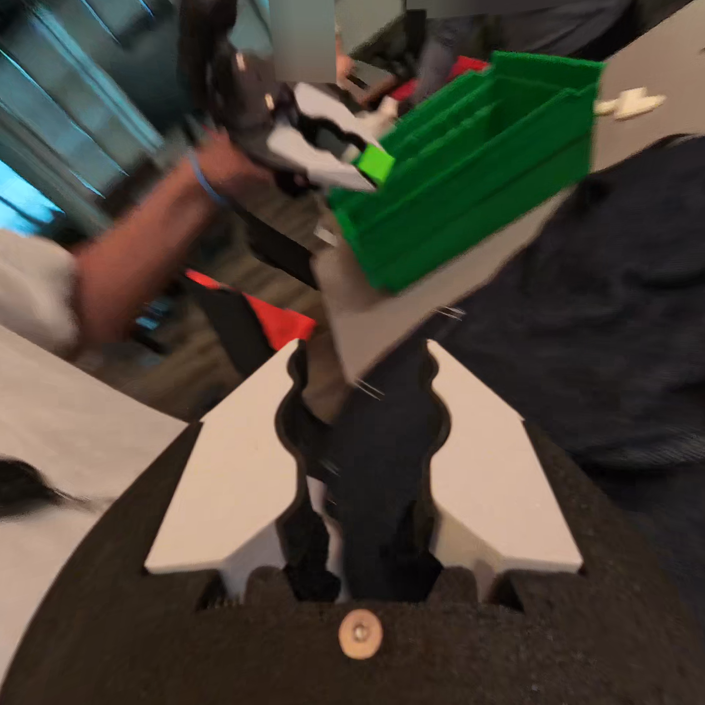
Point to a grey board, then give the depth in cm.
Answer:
[403, 313], 44.2 cm

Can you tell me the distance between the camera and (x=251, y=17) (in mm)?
5157

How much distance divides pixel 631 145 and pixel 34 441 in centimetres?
62.3

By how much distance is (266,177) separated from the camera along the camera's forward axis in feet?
1.262

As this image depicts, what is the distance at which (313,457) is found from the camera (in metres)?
0.541

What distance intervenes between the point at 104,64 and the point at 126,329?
5.973 m

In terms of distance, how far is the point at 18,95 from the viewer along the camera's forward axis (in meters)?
4.611

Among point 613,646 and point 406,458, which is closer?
point 613,646

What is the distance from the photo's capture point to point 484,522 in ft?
0.213

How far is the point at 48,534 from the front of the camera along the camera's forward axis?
0.206 m

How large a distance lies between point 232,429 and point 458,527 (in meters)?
0.057

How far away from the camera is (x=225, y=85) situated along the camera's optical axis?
34.3cm

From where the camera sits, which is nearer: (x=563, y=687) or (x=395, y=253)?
(x=563, y=687)

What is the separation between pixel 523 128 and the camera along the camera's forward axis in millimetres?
369

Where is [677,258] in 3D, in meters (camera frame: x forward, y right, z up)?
(0.231, 0.208, 0.059)

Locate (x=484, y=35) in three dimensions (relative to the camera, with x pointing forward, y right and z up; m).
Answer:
(2.216, 0.762, 1.791)

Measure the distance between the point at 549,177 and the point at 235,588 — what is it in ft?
1.586

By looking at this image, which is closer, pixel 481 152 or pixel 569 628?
pixel 569 628
